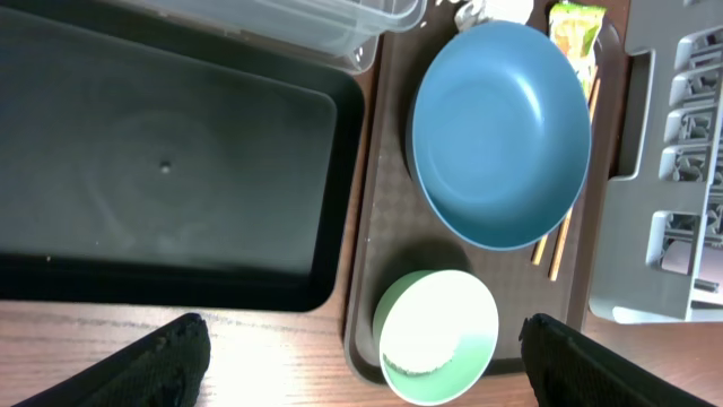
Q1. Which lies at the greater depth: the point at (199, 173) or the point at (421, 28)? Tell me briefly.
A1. The point at (421, 28), by depth.

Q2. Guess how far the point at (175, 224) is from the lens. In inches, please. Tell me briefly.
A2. Roughly 10.8 in from the viewpoint.

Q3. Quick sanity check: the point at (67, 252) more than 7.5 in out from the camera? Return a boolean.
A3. True

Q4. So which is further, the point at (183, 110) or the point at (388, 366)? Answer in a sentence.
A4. The more distant is the point at (388, 366).

